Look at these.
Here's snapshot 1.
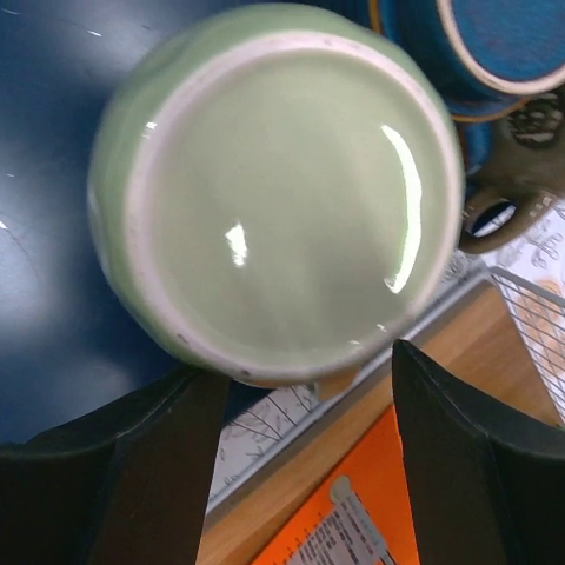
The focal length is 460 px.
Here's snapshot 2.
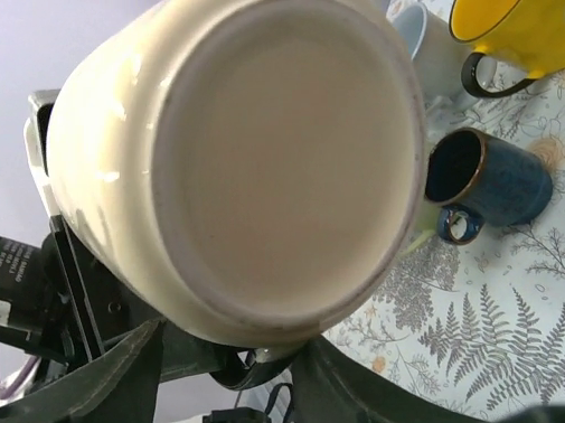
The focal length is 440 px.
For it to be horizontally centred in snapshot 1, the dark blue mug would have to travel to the left.
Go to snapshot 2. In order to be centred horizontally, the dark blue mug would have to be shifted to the left.
